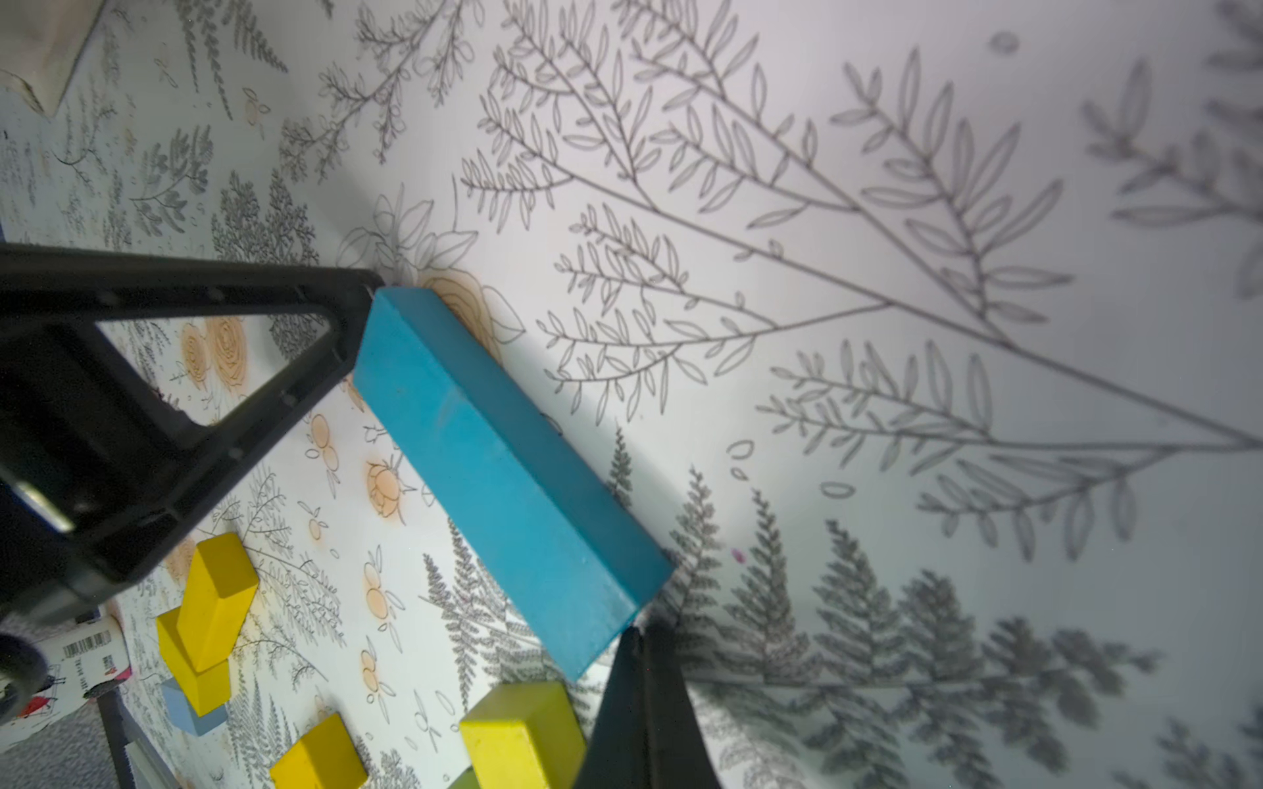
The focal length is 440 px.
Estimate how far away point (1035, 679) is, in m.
0.063
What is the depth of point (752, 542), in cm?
8.1
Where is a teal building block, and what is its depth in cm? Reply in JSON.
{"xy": [572, 557], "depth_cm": 8.6}
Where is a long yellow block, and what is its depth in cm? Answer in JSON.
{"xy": [221, 587], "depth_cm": 20.3}
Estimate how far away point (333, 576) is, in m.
0.172
